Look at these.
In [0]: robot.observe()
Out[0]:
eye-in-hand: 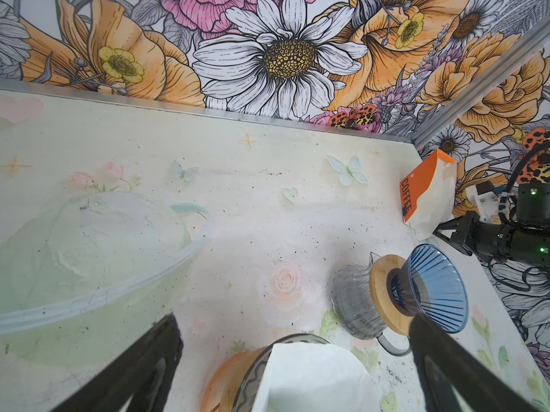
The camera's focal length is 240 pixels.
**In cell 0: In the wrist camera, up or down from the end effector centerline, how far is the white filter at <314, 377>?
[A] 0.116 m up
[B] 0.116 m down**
B

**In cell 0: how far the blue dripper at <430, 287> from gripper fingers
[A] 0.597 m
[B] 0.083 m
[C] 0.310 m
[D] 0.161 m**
C

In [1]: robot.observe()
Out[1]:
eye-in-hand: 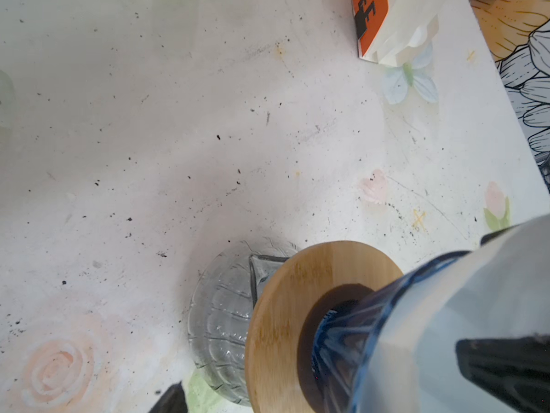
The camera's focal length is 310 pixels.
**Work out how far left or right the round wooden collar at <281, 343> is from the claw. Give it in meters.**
0.001 m to the right.

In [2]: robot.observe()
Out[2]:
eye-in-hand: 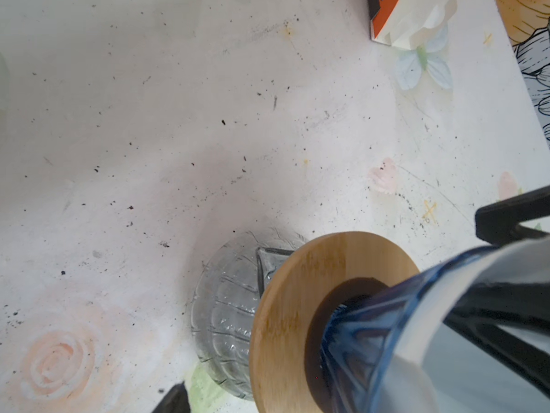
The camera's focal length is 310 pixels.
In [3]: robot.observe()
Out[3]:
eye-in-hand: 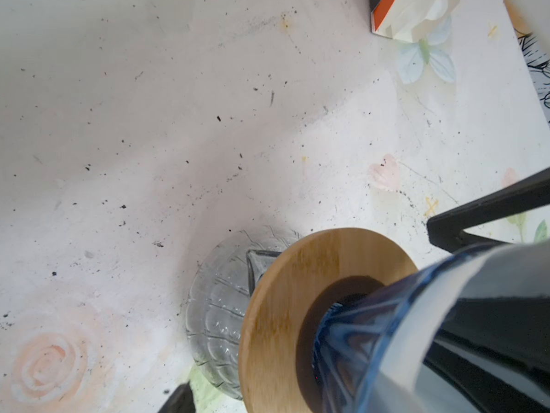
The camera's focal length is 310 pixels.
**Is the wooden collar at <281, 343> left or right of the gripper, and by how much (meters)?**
0.001 m to the right.

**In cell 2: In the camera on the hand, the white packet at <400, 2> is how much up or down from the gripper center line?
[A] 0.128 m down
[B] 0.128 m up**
B

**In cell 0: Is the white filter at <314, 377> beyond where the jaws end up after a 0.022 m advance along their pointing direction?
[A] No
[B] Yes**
B

